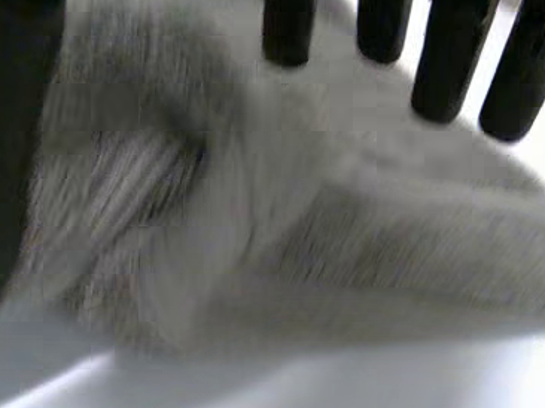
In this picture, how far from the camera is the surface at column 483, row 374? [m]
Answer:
Roughly 0.179 metres
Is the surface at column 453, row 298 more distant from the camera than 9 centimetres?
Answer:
Yep
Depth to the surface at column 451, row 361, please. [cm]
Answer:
Roughly 18.0 centimetres
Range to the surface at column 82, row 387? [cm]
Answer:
Roughly 14.5 centimetres
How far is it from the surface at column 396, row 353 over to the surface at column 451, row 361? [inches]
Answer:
Roughly 0.7 inches
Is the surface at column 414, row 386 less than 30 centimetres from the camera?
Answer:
Yep
